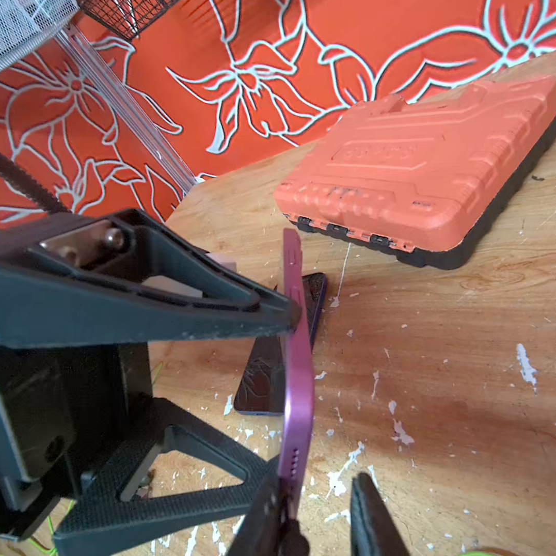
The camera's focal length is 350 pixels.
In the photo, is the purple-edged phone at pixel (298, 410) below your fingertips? No.
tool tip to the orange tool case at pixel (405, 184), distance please From the fingertips, the distance to the orange tool case at pixel (405, 184) comes to 26.8 cm.
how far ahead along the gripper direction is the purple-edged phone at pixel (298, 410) Ignoring sideways offset, the purple-edged phone at pixel (298, 410) is ahead of the fingertips along the tool axis by 1.0 cm.
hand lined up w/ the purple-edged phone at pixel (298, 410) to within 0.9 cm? No.
